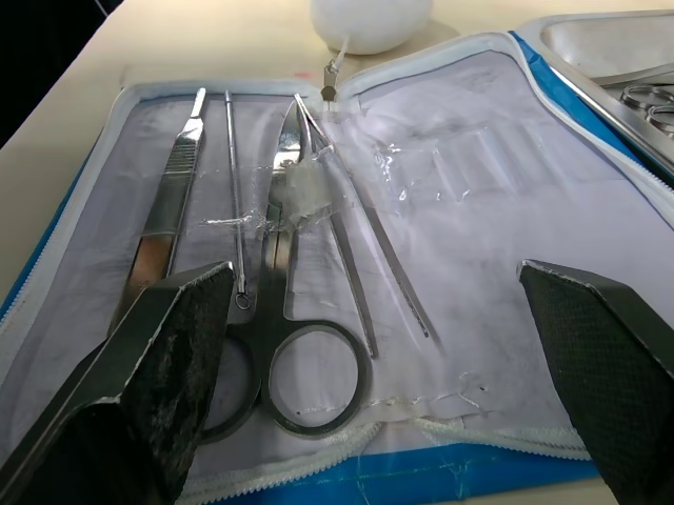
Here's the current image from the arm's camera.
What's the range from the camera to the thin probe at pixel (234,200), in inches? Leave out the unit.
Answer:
4.8
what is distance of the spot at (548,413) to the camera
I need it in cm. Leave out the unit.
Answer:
8.1
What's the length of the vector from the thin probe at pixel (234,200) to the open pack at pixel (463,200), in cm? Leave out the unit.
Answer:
6.8
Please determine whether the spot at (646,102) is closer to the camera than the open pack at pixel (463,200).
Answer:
nope
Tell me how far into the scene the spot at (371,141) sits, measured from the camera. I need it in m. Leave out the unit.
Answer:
0.143
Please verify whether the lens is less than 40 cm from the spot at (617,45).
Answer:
yep
